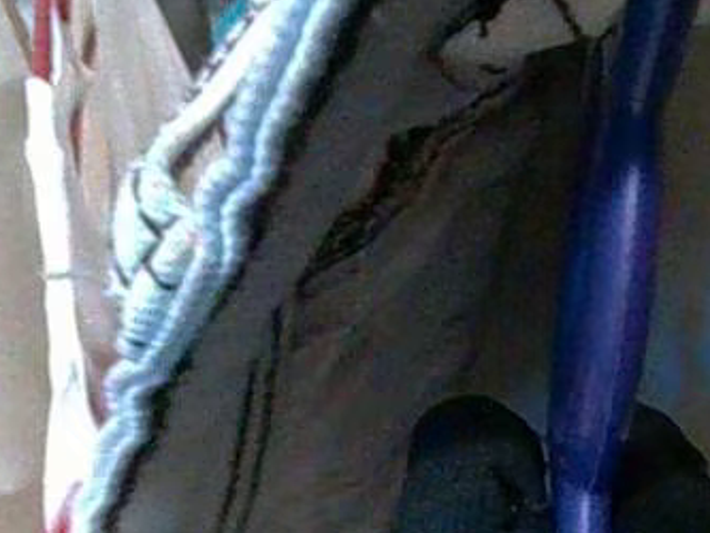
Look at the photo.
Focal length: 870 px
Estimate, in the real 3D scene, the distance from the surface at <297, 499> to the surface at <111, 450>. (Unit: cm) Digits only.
2.5
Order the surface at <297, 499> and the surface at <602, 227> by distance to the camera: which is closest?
surface at <602, 227>
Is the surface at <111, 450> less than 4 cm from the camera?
no
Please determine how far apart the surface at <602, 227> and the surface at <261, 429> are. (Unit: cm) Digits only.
3.5
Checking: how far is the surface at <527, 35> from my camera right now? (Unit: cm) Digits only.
6.8
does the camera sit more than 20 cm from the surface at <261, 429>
no
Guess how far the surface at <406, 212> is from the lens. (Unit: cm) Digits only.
8.2
